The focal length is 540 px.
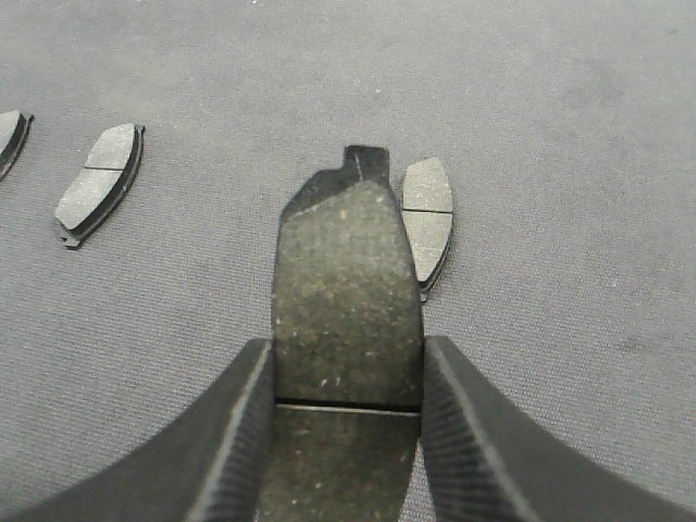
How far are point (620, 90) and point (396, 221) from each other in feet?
1.216

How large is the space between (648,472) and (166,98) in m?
0.416

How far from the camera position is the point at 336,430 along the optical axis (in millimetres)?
117

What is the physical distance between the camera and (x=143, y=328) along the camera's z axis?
327mm

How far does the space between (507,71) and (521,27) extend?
0.199 ft

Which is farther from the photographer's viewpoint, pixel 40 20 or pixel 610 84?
pixel 40 20

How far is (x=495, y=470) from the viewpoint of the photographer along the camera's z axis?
0.227ft

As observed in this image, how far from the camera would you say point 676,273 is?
31.9 centimetres

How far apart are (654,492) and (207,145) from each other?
1.158ft

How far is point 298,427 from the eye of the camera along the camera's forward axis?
116 mm

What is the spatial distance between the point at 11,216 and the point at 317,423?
1.185 feet

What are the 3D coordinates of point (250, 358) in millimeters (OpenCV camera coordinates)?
(-20, 23, 108)

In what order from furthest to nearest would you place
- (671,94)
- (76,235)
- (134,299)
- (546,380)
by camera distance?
(671,94) → (76,235) → (134,299) → (546,380)

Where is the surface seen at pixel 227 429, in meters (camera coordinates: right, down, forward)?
(-0.018, 0.028, 0.081)

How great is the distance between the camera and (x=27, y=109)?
0.450 meters

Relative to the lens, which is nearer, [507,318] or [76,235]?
[507,318]

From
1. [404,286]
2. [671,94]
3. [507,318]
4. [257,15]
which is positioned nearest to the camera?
[404,286]

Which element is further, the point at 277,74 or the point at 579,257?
the point at 277,74

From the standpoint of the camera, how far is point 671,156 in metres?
0.370

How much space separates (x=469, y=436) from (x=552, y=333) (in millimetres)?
242

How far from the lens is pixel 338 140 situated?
40.3 cm

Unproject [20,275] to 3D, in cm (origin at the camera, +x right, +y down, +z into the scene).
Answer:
(-21.6, 2.1, 35.6)

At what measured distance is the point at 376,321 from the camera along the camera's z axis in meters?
0.116
